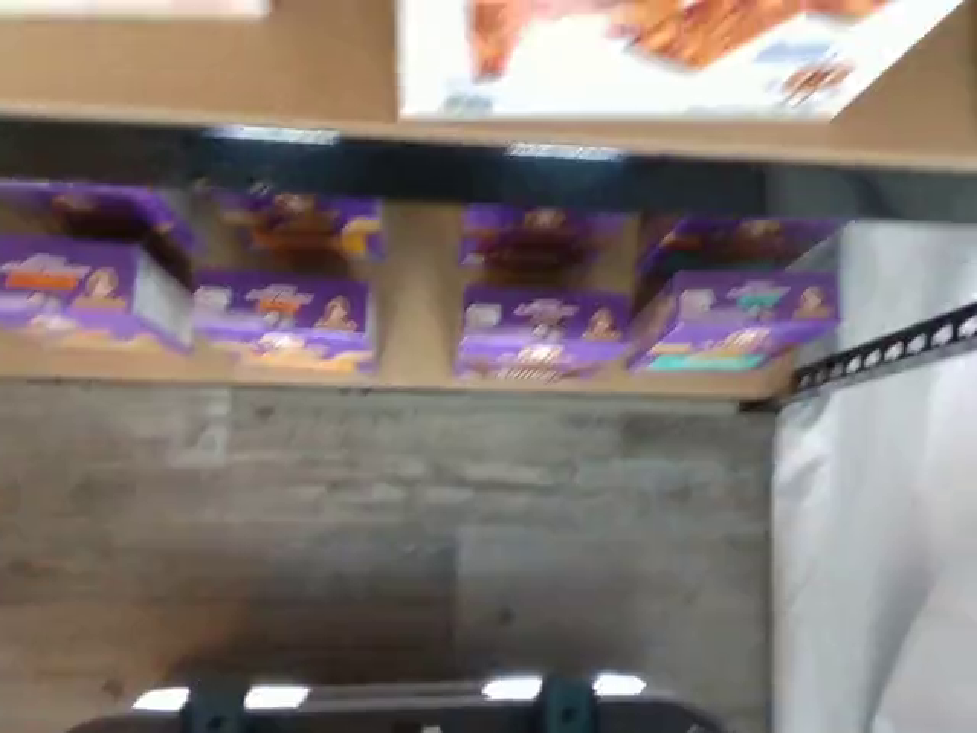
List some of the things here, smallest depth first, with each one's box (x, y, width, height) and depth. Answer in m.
1. white food box: [398, 0, 565, 121]; 0.252 m
2. purple snack box: [0, 235, 192, 116]; 0.715 m
3. purple snack box: [194, 270, 180, 103]; 0.729 m
4. purple snack box: [456, 286, 173, 96]; 0.745 m
5. purple snack box: [629, 270, 211, 101]; 0.760 m
6. purple snack box: [0, 180, 202, 75]; 0.804 m
7. purple snack box: [212, 191, 173, 70]; 0.832 m
8. purple snack box: [459, 203, 165, 63]; 0.845 m
9. purple snack box: [638, 217, 206, 59]; 0.868 m

